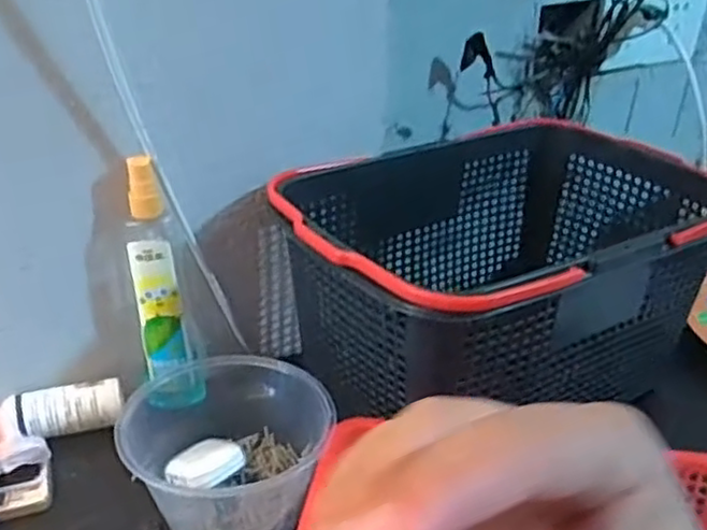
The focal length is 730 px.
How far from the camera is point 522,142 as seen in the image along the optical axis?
0.738 m

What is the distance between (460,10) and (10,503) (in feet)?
2.026

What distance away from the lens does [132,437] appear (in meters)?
0.479

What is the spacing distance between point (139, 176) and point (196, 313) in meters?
0.137

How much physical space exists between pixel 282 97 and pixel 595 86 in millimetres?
495

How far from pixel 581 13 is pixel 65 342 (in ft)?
2.169

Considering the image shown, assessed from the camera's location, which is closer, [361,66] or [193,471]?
[193,471]

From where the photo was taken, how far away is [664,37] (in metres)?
0.891

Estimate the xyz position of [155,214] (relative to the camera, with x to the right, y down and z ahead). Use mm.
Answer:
(-152, -36, 571)

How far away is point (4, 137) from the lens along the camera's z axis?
52.9cm

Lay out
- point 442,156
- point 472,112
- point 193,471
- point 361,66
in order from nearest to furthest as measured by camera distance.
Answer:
point 193,471, point 361,66, point 442,156, point 472,112

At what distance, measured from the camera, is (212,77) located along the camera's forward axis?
23.56 inches

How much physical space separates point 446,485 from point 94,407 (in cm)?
52.8

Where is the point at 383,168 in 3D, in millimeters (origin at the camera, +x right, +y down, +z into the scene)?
(26, -83, 675)

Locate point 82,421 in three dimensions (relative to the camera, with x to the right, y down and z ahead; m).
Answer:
(-0.223, 0.130, 0.589)

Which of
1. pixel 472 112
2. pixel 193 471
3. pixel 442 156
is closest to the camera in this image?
pixel 193 471

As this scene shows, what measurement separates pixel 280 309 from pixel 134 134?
0.702 feet

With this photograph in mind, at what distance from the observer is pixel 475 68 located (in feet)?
2.606

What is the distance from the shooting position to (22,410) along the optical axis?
57.9cm

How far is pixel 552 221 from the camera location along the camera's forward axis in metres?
0.777

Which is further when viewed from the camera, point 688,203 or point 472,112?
point 472,112

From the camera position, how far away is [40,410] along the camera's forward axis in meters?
0.582
